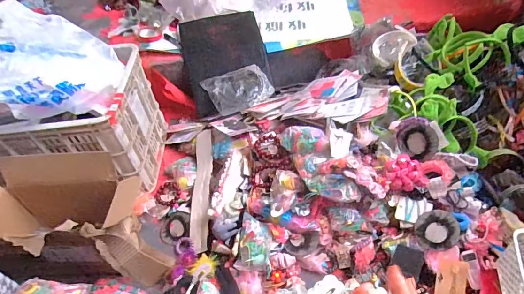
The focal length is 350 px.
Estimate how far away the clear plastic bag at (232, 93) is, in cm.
116.9
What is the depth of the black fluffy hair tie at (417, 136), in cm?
85.7
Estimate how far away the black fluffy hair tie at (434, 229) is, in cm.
82.4
